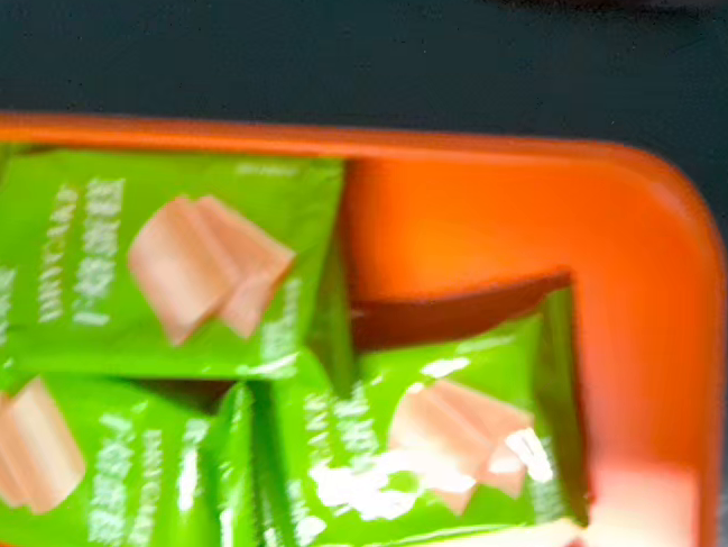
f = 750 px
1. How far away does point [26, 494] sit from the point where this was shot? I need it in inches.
8.2 inches
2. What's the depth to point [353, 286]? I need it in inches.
7.7 inches
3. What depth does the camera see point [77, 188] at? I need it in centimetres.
19.3 centimetres
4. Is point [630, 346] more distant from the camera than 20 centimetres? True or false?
False
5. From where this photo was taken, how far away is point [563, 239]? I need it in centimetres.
17.6 centimetres
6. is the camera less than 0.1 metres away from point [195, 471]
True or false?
False
